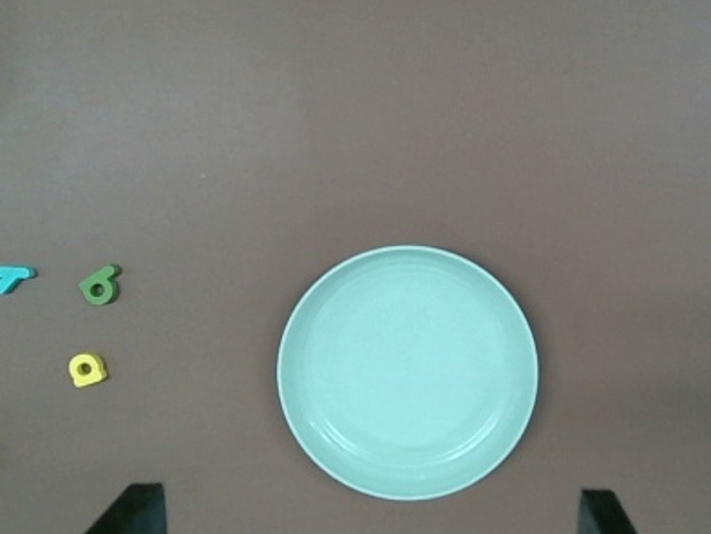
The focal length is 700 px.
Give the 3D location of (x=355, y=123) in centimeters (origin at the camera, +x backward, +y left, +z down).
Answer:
(-54.0, -0.1, -11.0)

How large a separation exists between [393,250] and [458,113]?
117 millimetres

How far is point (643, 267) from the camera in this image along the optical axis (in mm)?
527

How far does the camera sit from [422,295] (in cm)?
54.4

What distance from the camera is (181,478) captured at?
1.947ft

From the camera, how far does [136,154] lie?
56.3 centimetres

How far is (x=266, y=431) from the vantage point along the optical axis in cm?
58.0

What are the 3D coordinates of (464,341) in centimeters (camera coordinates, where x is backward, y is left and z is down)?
(-54.5, -8.6, 5.8)

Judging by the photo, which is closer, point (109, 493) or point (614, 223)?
point (614, 223)

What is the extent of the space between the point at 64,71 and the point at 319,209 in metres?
0.23

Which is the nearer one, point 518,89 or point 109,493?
point 518,89

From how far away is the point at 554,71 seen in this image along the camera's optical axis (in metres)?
0.52

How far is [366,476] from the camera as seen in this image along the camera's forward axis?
0.56 meters

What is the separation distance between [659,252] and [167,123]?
396 millimetres

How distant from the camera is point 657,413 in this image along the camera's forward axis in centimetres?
53.9

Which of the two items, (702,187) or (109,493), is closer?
(702,187)

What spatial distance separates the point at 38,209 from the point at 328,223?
0.23 meters

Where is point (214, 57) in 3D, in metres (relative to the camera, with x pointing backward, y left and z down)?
(-0.547, 0.107, -0.162)

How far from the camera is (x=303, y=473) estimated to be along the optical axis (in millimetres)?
580

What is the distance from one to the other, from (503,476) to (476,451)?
0.04m

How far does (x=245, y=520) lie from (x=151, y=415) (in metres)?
0.12
